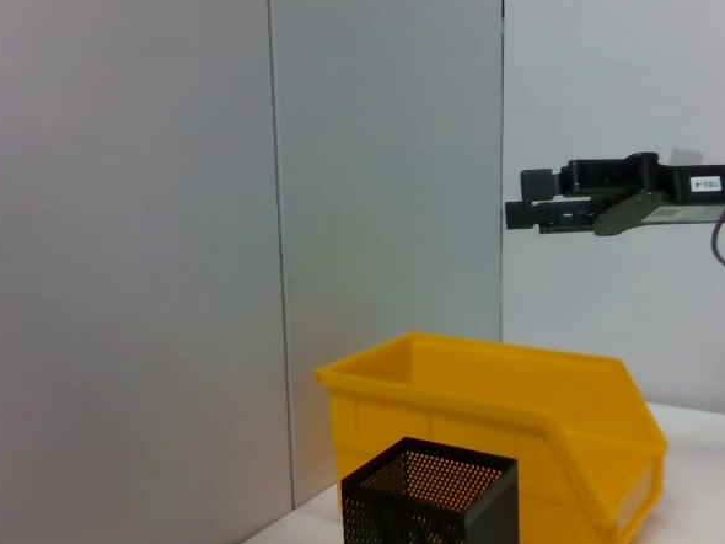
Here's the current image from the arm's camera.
What depth would a depth sensor at the camera report for pixel [368, 150] in centimetres?
=> 62.9 centimetres
What's the camera depth reading for pixel [547, 436] in centimetres?
=> 45.9 centimetres
Estimate the distance from the camera to pixel [542, 368]. I need it in centimetres.
=> 59.1 centimetres
Is the gap between the camera and pixel [239, 230] smaller than 31 centimetres? (yes/no)
=> no
What's the as-the-crow-flies distance from pixel [542, 368] to pixel [230, 252] in centimetres?
=> 26.1 centimetres
Tell me the distance between pixel [139, 298] and pixel [547, 436]. I need it in centimetres.
=> 26.1 centimetres
How far is pixel [139, 298] from where the picture was taken in centimetres?
=> 45.3 centimetres
